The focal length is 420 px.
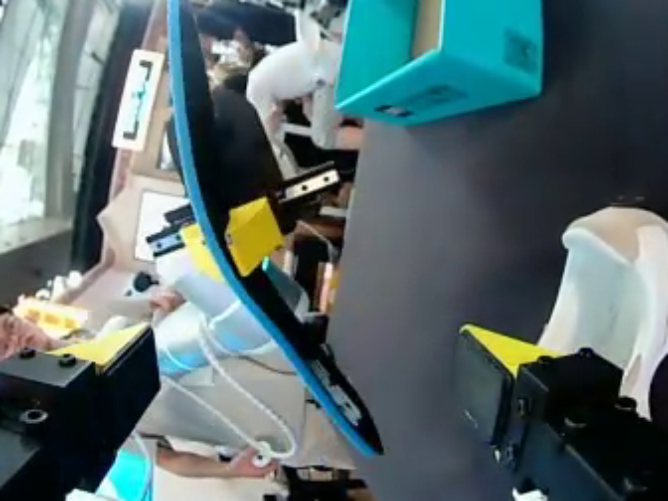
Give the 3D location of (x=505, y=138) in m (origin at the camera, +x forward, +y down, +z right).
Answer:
(0.464, -0.129, 0.210)

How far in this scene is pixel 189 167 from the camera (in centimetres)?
15.1

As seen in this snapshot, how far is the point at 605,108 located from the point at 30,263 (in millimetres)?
7262

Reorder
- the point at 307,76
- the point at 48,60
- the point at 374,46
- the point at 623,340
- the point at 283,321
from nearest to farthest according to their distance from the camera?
the point at 283,321 → the point at 623,340 → the point at 374,46 → the point at 307,76 → the point at 48,60

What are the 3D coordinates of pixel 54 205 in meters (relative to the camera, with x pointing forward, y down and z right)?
(5.907, -0.584, -4.690)

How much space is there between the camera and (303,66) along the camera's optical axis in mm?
2198

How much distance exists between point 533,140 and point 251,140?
0.319 m

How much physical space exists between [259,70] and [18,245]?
5.372m

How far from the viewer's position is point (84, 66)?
5.381 meters

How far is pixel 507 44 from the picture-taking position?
37.7 centimetres

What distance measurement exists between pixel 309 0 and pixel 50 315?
4.854 metres

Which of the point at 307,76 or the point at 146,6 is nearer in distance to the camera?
the point at 307,76

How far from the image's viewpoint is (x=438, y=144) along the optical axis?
61.9 centimetres

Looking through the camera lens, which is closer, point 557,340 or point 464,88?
point 557,340

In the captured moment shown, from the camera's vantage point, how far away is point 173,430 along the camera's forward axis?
0.919 meters

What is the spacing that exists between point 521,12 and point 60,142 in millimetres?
7088

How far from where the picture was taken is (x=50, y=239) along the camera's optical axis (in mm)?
5913

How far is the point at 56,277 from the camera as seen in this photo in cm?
612.3

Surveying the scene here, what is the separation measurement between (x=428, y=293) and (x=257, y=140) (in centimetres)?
41.1

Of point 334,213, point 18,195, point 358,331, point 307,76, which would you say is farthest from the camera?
point 18,195

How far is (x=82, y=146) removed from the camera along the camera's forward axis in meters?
6.109

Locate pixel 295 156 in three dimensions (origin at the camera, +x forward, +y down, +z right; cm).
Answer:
(282.6, -64.9, -26.6)
